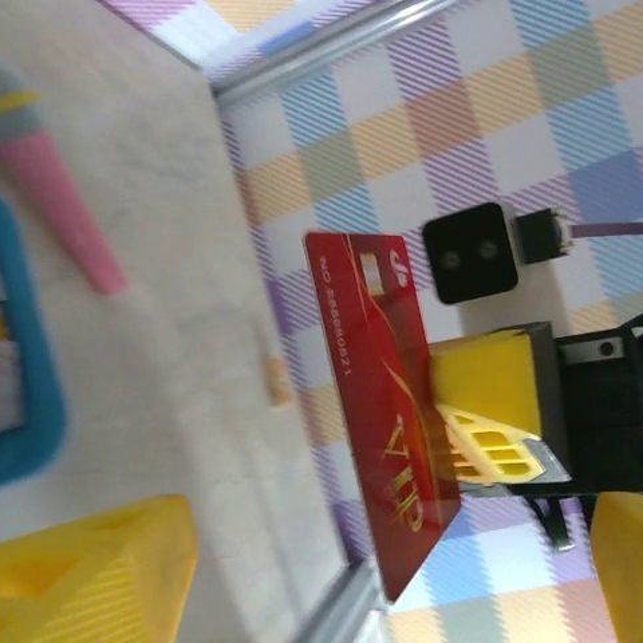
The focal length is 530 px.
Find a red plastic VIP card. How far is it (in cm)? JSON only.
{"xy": [361, 271], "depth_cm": 13.4}
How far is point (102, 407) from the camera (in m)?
0.409
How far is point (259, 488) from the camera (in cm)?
57.6
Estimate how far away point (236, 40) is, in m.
0.718
